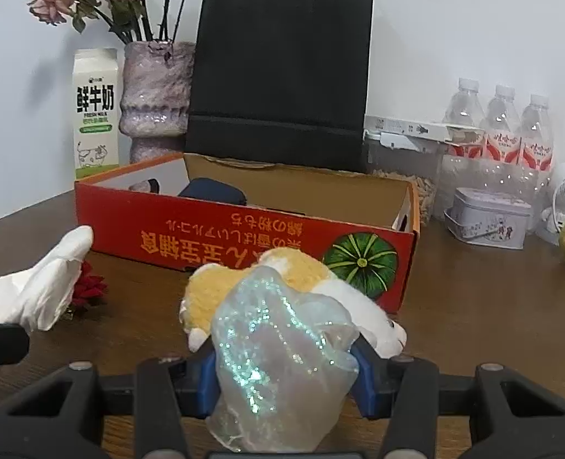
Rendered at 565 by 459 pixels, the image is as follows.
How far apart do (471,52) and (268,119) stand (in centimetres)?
34.3

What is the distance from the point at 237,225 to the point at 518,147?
463 millimetres

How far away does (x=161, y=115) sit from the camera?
0.574 m

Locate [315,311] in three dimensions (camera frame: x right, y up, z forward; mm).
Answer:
(10, -24, 116)

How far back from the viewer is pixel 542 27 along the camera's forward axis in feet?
1.679

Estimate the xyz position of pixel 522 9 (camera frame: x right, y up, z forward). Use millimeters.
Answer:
(387, 362, 512)

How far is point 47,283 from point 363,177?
1.359 ft

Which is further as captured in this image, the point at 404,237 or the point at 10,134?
the point at 10,134

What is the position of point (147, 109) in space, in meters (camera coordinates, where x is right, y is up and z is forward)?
(-0.200, 0.179, 0.567)

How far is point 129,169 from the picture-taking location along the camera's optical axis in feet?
1.514

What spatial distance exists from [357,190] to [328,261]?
8.83 inches

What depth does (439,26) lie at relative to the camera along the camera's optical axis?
1.831ft

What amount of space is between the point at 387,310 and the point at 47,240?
1.208ft

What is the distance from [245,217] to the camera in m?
0.327

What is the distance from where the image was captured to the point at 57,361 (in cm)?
22.5

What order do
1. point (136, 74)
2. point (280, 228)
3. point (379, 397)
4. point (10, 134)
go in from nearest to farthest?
1. point (379, 397)
2. point (280, 228)
3. point (136, 74)
4. point (10, 134)

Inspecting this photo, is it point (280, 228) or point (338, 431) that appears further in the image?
point (280, 228)

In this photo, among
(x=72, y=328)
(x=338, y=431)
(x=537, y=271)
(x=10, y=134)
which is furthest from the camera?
(x=10, y=134)

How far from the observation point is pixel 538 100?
527mm

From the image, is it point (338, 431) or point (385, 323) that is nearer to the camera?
point (338, 431)

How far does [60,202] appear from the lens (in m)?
0.561

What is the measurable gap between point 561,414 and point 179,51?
2.007 feet

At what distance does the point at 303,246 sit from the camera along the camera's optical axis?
32.1 cm
